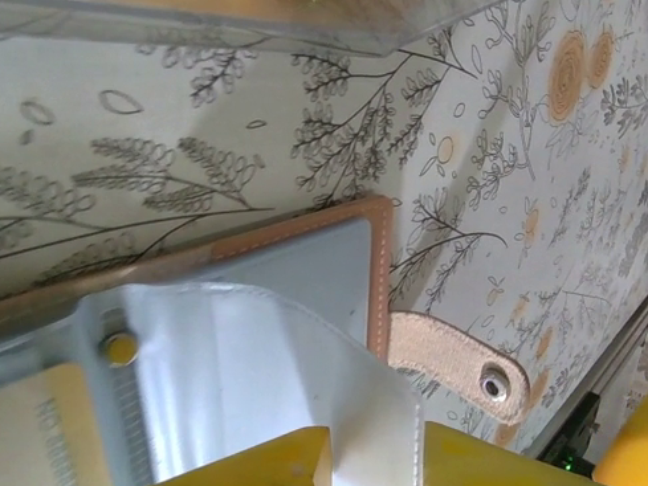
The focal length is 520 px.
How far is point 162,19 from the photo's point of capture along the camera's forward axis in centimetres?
9.1

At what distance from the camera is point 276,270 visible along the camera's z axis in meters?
0.12

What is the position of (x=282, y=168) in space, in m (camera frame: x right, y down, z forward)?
(-0.009, -0.017, 0.121)

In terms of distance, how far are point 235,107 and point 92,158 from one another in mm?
30

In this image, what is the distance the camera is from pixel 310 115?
123 mm

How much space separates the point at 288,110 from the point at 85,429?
75 mm

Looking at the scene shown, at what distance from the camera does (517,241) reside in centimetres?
23.3

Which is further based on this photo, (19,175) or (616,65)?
(616,65)

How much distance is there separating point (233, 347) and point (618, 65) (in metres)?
0.26

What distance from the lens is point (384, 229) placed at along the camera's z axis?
0.15 m

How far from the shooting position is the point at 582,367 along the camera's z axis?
40.5 centimetres

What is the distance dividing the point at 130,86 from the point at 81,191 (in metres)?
0.02

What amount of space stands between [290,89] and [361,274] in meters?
0.05

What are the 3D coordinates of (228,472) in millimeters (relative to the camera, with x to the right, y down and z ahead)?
(-14, 33, 73)

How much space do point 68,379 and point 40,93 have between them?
0.151 feet

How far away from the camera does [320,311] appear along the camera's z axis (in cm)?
13.4

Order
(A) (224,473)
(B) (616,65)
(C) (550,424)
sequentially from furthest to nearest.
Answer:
1. (C) (550,424)
2. (B) (616,65)
3. (A) (224,473)

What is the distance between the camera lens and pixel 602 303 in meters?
0.39

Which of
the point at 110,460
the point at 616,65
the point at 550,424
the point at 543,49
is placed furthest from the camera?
the point at 550,424

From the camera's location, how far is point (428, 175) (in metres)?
0.17

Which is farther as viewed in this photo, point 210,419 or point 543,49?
point 543,49

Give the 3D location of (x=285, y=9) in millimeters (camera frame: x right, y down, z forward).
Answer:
(-8, -46, 105)
